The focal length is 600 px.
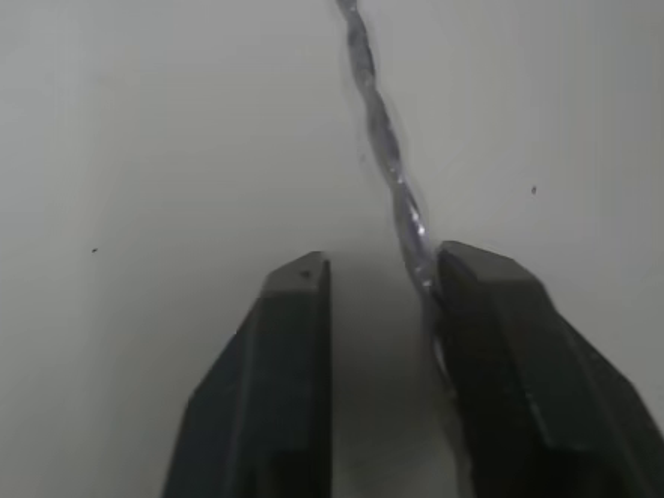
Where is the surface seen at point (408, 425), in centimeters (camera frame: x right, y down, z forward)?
(1.2, 2.6, 9.1)

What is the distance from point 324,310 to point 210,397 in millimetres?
18

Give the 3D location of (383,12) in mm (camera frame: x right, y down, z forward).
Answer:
(10, -49, 119)

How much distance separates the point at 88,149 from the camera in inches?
4.48

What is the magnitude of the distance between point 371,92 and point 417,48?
0.046 ft

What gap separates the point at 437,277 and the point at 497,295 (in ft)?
0.08

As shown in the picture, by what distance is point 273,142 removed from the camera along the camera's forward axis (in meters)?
0.11

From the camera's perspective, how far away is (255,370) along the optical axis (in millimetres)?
66

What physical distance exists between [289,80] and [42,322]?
0.06 metres

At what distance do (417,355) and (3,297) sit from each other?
7.3 cm

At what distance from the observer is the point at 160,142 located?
0.372 feet

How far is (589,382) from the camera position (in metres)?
0.07

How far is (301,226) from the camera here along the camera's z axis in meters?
0.11

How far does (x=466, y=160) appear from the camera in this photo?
0.353ft

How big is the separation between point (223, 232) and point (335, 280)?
22 millimetres

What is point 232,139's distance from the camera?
11.2 cm

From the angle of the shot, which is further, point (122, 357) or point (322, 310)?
point (122, 357)

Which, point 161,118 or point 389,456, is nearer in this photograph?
point 389,456

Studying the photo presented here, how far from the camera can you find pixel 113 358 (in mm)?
101

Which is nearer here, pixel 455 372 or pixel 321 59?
pixel 455 372

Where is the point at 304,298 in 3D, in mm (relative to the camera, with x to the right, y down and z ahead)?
(-3, 6, 73)
